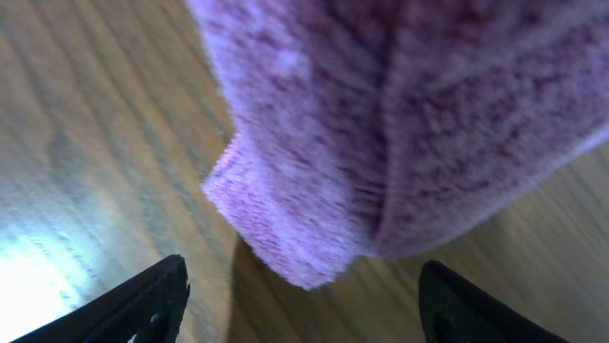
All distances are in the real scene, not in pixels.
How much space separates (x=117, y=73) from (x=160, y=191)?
0.05 metres

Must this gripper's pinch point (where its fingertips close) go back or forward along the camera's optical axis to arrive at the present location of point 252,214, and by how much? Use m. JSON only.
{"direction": "forward", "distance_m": 0.031}

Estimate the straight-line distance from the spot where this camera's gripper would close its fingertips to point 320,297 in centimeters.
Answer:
4.4

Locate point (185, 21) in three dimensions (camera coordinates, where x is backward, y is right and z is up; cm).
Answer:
(-14.3, -5.4, 6.9)

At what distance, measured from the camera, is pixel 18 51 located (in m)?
0.12

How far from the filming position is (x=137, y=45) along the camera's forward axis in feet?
0.45

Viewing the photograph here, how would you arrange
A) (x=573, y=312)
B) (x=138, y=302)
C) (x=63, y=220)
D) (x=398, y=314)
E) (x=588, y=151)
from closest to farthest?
(x=138, y=302), (x=63, y=220), (x=398, y=314), (x=573, y=312), (x=588, y=151)

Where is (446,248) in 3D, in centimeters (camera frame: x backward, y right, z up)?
(-15.2, 7.2, -3.9)

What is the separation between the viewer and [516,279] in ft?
0.52

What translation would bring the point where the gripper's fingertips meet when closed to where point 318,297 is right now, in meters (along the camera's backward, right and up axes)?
(-0.038, 0.007, -0.020)

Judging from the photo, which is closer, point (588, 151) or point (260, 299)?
point (260, 299)

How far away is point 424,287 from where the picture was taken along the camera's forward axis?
3.53 inches

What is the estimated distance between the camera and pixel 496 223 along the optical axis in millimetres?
161

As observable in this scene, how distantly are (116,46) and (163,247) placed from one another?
0.292 ft

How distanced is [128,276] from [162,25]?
0.11 metres

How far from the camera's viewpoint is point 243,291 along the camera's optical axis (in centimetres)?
12.7

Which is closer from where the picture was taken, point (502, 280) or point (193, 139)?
point (193, 139)

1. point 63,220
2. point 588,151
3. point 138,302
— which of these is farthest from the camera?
point 588,151

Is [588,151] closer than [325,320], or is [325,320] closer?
[325,320]

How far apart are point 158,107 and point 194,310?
8.5 cm

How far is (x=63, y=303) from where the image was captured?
11.2 cm

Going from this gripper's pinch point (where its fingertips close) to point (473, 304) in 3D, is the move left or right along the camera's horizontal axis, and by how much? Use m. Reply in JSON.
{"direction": "right", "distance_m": 0.037}

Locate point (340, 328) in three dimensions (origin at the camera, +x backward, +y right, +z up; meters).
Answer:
(-0.133, 0.017, -0.068)

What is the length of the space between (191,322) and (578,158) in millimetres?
227

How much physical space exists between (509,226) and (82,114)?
21.0 centimetres

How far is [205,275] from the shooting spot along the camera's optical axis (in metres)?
0.12

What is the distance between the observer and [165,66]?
0.14 m
